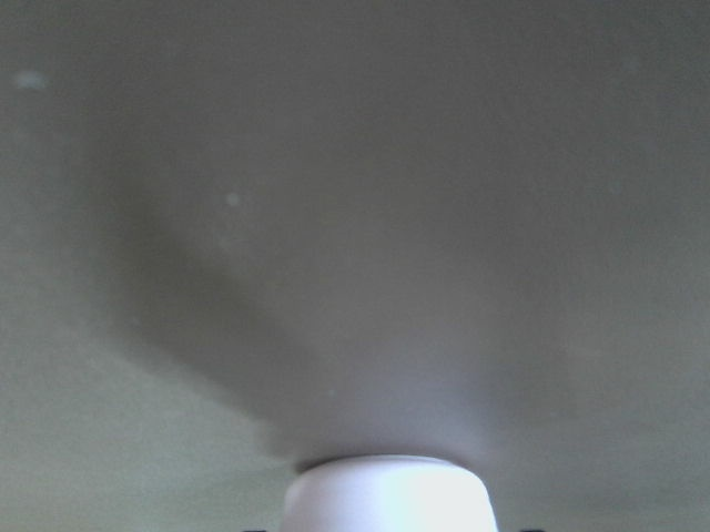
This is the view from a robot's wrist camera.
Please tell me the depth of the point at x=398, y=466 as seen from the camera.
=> About 13.3 cm.
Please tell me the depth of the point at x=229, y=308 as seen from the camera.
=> About 7.5 cm.
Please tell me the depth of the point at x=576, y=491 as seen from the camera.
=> About 17.3 cm.
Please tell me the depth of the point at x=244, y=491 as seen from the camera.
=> About 17.1 cm.
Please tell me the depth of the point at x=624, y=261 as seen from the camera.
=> About 6.6 cm.
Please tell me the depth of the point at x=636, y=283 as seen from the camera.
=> About 7.0 cm.
